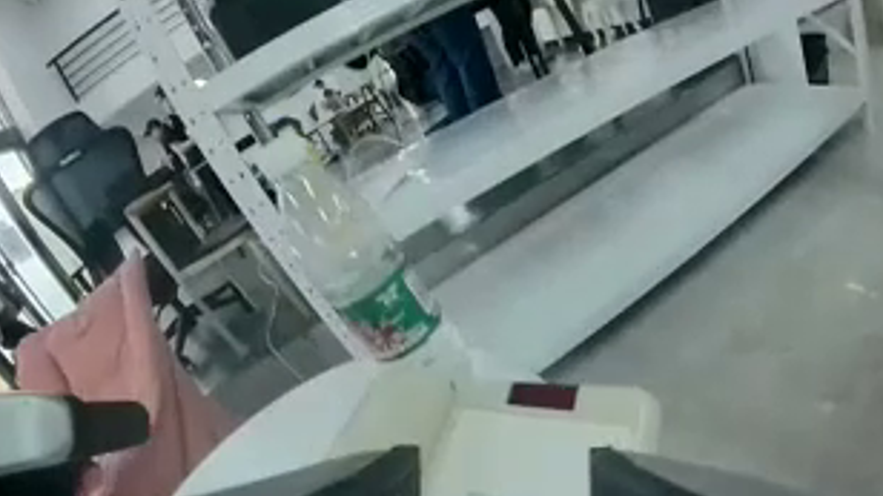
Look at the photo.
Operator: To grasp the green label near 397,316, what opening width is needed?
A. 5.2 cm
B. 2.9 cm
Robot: A.
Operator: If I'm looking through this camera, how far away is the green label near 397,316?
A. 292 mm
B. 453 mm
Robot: A.
